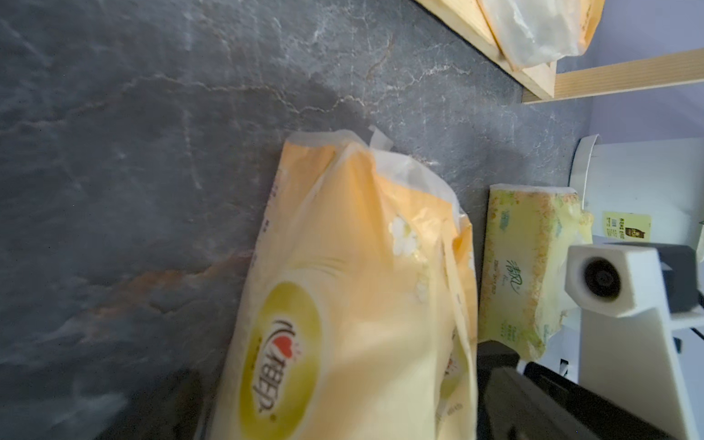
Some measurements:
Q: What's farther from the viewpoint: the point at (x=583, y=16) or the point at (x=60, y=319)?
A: The point at (x=583, y=16).
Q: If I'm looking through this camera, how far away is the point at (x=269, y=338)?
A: Approx. 0.086 m.
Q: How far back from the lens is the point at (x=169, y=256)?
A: Approx. 0.088 m.
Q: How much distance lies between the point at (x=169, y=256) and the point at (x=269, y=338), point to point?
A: Approx. 0.037 m.
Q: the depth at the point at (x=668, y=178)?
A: Approx. 0.402 m.
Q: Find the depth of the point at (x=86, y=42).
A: Approx. 0.070 m.
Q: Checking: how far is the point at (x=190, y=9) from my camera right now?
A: Approx. 0.085 m.
